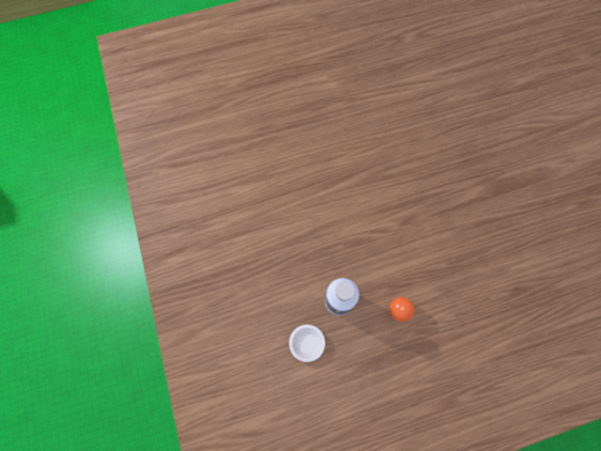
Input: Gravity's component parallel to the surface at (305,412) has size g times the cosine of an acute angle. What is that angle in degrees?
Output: 90 degrees
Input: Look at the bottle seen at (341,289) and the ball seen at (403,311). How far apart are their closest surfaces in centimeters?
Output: 6.3 cm
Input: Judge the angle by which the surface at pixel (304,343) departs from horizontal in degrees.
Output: 0 degrees
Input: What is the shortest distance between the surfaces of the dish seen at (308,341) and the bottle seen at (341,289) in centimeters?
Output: 3.9 cm
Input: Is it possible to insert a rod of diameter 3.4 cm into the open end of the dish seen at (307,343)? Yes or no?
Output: yes
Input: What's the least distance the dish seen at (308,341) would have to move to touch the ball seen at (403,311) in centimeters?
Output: 12.7 cm
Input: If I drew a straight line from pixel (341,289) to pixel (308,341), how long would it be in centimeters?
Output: 14.0 cm
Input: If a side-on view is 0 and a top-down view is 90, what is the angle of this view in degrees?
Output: 71 degrees
